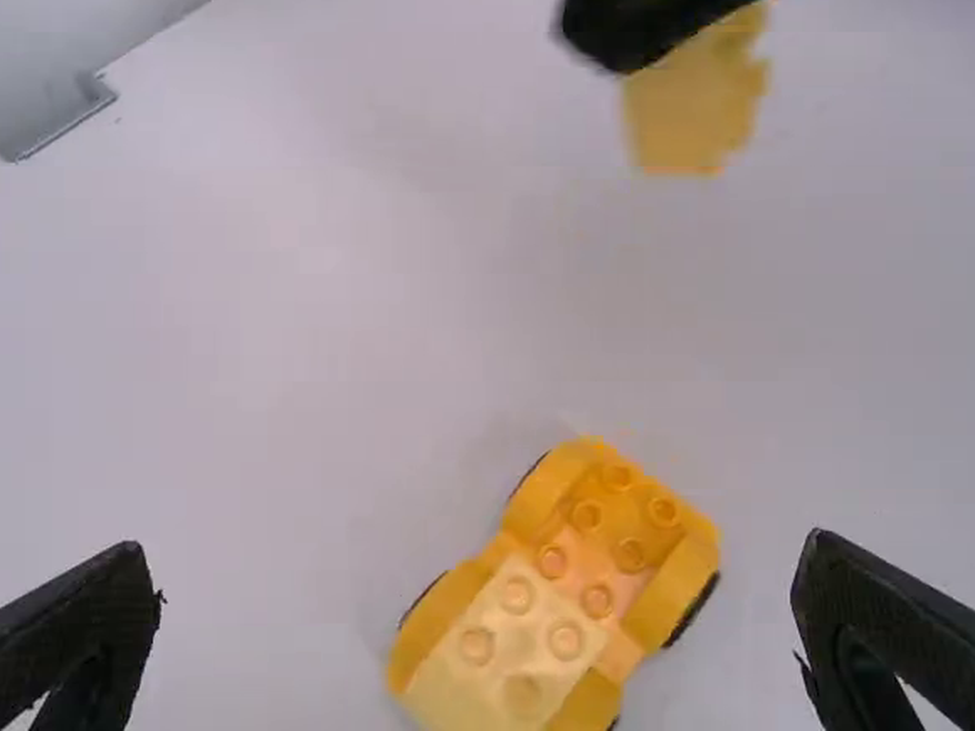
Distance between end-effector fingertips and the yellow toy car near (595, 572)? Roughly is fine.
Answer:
My estimate: 10cm.
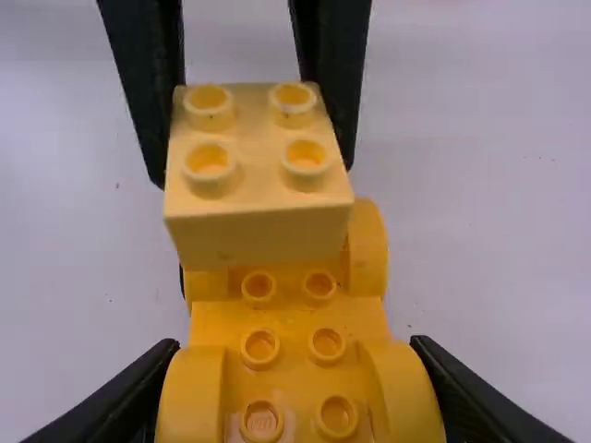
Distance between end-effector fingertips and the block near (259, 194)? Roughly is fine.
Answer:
My estimate: 5cm.
